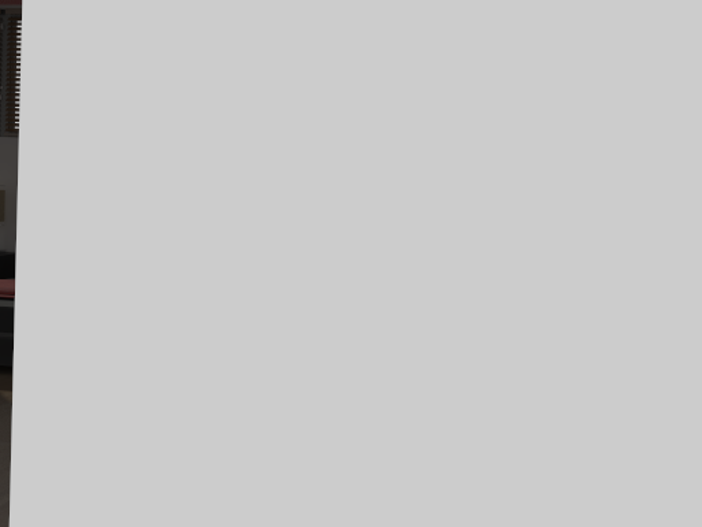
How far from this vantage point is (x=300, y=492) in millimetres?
1422

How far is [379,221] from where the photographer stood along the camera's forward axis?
139cm

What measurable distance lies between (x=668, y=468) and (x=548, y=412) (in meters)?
0.14

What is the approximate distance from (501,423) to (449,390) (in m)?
0.07

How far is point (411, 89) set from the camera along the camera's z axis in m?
1.38

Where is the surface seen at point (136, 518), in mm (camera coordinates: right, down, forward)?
(-260, 309, 1452)

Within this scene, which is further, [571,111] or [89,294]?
[89,294]

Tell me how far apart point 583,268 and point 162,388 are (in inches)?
19.9

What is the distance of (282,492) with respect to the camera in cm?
142

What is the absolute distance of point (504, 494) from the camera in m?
1.39

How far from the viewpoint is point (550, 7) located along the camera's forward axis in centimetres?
135

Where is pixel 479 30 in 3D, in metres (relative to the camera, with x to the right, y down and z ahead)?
(0.14, -0.26, 1.37)

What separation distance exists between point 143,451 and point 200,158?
1.18ft

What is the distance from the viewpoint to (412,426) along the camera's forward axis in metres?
1.40

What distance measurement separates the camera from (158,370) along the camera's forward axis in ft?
4.72

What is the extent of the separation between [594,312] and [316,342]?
310 mm

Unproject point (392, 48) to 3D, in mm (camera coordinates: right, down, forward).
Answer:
(45, -241, 1379)

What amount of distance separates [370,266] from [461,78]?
232 millimetres

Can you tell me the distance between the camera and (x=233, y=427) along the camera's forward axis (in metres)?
1.43
